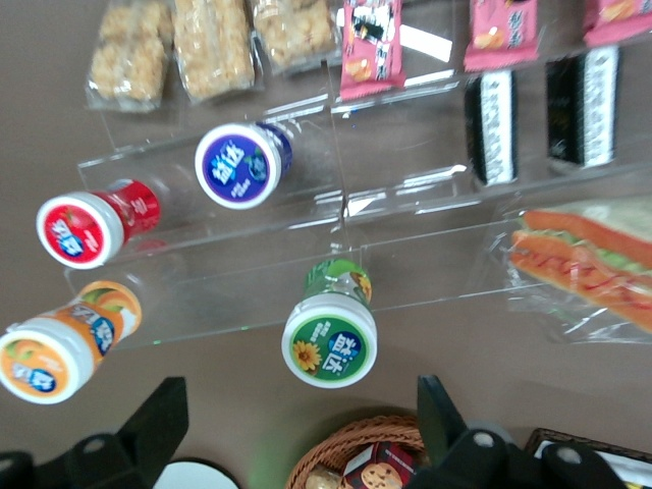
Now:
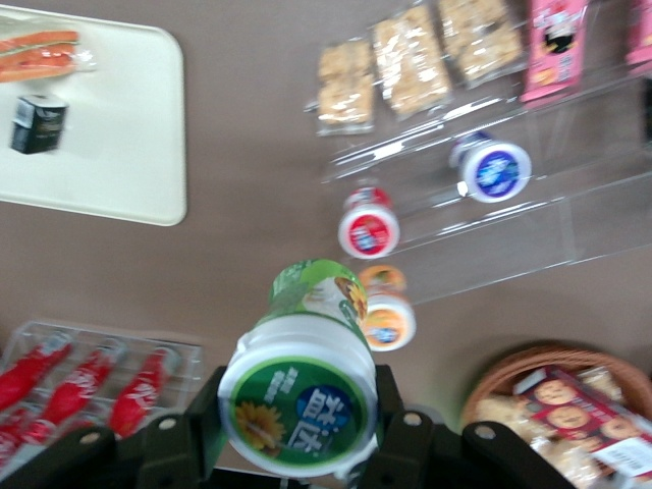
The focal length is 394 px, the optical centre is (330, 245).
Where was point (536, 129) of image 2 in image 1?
[374, 144]
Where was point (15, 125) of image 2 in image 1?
out of view
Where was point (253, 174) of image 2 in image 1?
[37, 155]
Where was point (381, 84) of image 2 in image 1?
[177, 58]
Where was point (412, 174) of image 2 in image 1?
hidden
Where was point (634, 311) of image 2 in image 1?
[493, 383]
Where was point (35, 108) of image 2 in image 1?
out of view
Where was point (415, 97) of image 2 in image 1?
[207, 75]
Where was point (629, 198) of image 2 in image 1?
[484, 243]
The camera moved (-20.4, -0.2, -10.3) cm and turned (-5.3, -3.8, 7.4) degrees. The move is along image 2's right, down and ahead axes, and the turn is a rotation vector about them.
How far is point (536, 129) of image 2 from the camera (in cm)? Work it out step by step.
In image 1: (374, 144)
Lens distortion: small
With the camera's turn undone = (374, 144) rotated by (5.3, 3.8, -7.4) degrees = (386, 96)
Parallax in x = 386 - 536 = -150 px
Pixels from centre = 386 - 330 = 56 px
Depth = (focal length × move right - pixels from centre × move ahead) / parallax = (394 × (-20.4) - 56 × (-10.3)) / (-150) = (-8037.6 - (-576.8)) / (-150) = -7460.8 / (-150) = 49.7 cm
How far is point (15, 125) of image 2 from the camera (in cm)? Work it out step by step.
In image 1: out of view, so can't triangulate
Depth by eye ≈ 49.6 cm
